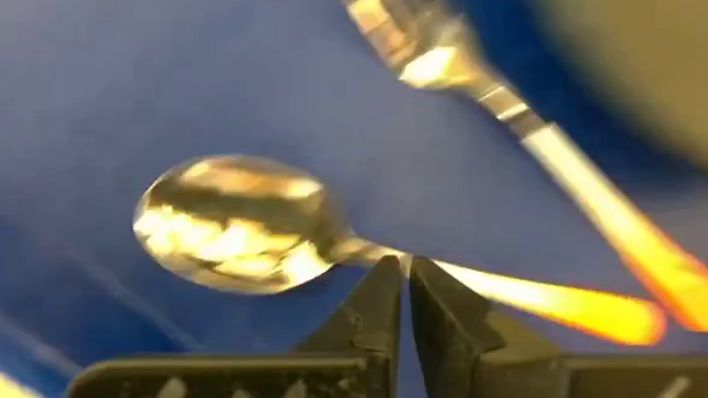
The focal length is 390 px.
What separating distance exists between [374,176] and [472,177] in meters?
0.035

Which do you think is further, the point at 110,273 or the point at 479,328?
the point at 110,273

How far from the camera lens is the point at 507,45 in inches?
5.49

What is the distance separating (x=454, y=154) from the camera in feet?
0.450

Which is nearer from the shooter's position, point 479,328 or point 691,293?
point 479,328

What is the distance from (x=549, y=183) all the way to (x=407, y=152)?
55 mm

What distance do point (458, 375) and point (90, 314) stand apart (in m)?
0.112

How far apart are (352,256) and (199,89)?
0.072m

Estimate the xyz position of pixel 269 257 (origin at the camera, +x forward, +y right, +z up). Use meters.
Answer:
(0.122, -0.026, -0.018)

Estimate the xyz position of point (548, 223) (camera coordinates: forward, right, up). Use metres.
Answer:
(0.140, 0.071, -0.009)

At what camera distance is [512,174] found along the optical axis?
13.9 cm

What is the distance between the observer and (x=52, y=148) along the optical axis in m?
0.119

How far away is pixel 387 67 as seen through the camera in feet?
0.447

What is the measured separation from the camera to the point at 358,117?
0.134 metres

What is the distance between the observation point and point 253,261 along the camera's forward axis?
12.1cm

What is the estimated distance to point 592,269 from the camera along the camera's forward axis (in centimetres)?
14.2

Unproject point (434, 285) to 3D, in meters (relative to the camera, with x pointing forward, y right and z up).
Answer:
(0.082, 0.017, -0.018)

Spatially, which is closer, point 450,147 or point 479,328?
point 479,328

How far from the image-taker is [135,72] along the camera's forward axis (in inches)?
4.76

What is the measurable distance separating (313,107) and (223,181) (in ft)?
0.125

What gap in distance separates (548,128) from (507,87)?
21mm
